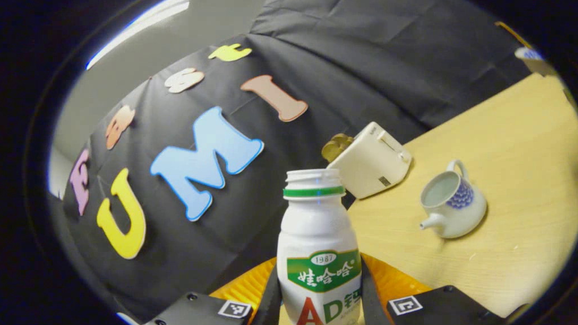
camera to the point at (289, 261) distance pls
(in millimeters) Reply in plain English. The range from the camera to the point at (289, 261) is 92 mm.
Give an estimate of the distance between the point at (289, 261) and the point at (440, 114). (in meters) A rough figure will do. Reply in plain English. The Euclidean distance from the point at (289, 261) to the point at (440, 114) measures 0.81 m.
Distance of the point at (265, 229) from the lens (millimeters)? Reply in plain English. The range from the camera to the point at (265, 229) is 541 mm.
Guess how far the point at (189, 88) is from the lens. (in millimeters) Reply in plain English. The distance between the lens and the point at (189, 88) is 702 mm.
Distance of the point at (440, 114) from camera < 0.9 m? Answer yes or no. Yes
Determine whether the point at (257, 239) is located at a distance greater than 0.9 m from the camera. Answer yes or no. No
